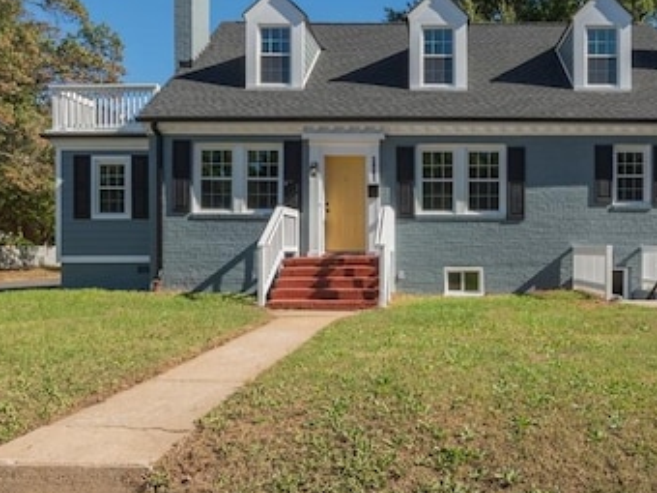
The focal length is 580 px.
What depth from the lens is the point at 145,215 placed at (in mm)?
14496

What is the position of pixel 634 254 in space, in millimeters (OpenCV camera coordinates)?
(6745, 163, 11857)

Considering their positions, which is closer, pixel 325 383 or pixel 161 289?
pixel 325 383

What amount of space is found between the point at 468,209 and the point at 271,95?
510 centimetres

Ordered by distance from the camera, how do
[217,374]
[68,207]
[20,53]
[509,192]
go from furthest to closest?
[20,53]
[68,207]
[509,192]
[217,374]

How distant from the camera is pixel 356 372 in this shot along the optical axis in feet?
16.3

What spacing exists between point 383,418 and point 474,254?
923 cm

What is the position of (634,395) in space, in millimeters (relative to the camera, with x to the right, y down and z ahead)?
(2221, 1085, 3892)

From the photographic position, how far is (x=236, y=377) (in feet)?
18.2

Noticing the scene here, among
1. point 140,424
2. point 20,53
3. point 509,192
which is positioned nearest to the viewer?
point 140,424

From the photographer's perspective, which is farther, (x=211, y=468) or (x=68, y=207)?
(x=68, y=207)

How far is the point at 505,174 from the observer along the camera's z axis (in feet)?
40.6

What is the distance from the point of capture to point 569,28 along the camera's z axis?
13458mm

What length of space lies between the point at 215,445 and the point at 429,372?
1.89 meters

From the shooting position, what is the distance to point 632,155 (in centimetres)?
1200

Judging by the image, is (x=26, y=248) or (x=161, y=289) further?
(x=26, y=248)

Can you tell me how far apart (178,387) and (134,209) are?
9926mm

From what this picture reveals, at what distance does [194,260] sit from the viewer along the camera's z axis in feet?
43.9

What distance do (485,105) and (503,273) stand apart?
3759mm

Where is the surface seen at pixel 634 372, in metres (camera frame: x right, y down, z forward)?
(2.57, 1.06, 4.51)

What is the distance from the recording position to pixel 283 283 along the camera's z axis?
11600mm

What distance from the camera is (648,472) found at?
9.38 feet

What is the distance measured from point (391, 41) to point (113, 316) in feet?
31.4
